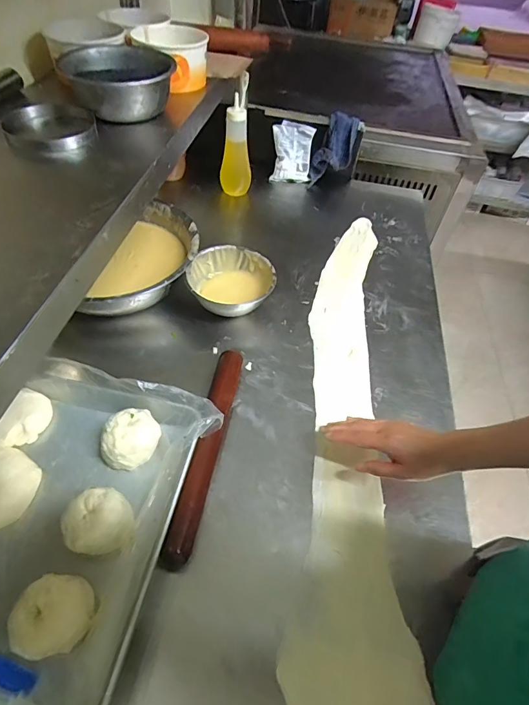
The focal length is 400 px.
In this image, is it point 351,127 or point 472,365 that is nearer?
point 351,127

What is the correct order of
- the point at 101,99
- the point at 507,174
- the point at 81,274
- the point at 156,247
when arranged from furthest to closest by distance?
the point at 507,174 > the point at 156,247 > the point at 101,99 > the point at 81,274

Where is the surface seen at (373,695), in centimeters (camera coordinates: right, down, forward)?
(11.4, 36.1, 42.1)

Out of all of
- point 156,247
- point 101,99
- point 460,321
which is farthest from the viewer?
point 460,321

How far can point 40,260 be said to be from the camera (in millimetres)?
382

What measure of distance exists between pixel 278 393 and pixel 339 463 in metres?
0.148

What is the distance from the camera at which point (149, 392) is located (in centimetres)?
57.2

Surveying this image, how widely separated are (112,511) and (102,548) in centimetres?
4.1

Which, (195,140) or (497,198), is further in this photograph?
(497,198)

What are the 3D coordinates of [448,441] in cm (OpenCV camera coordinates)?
(22.4, 10.9, 48.7)

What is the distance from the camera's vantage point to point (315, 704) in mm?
419

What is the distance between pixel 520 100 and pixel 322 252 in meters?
1.731

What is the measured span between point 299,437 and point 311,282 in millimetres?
366

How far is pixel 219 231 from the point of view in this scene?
1062 millimetres

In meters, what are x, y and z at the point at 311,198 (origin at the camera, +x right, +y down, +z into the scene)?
(0.128, -0.422, 1.087)

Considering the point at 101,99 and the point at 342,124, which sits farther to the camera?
the point at 342,124

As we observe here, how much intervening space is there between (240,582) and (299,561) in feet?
0.251

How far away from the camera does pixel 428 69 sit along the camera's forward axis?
1494mm

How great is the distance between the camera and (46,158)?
0.530 metres

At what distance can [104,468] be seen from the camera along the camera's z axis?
560mm

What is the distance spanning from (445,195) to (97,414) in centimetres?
114.2

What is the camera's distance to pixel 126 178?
19.37 inches

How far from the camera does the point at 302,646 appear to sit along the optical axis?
0.449 meters
